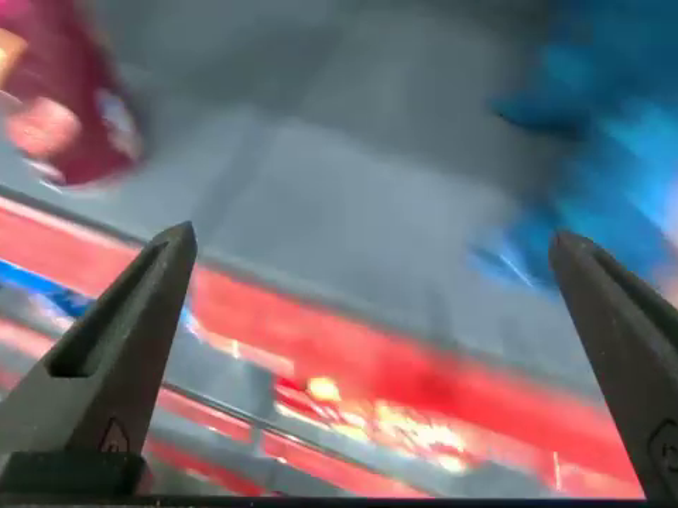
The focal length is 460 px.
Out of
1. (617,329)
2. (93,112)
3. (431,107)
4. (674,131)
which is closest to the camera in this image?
(617,329)

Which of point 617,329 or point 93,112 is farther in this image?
point 93,112

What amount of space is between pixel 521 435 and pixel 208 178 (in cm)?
22.5

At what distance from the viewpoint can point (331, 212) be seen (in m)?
0.27

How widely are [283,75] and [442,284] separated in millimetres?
190

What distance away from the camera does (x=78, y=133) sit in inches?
9.14

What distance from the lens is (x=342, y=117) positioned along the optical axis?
1.017 feet

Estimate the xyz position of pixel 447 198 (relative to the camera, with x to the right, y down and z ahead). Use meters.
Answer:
(0.065, -0.034, 0.279)

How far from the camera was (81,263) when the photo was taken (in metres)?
0.26

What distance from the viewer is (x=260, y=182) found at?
277 millimetres

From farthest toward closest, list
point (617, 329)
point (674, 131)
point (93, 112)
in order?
point (93, 112) > point (674, 131) > point (617, 329)

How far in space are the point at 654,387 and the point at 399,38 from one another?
339 mm

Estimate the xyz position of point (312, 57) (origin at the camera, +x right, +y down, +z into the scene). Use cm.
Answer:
(-2.0, -14.6, 34.1)

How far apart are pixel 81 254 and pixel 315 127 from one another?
0.525ft

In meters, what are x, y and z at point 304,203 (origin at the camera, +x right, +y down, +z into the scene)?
(-0.021, -0.029, 0.270)

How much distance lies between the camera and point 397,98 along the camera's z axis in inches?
12.74

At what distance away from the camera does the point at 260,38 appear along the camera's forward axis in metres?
0.35

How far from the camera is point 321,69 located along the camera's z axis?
1.095 ft

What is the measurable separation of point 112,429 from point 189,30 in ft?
1.11

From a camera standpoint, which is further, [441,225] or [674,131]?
[441,225]

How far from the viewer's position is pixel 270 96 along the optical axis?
1.038 ft

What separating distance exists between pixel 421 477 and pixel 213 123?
503 millimetres

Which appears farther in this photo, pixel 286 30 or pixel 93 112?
pixel 286 30
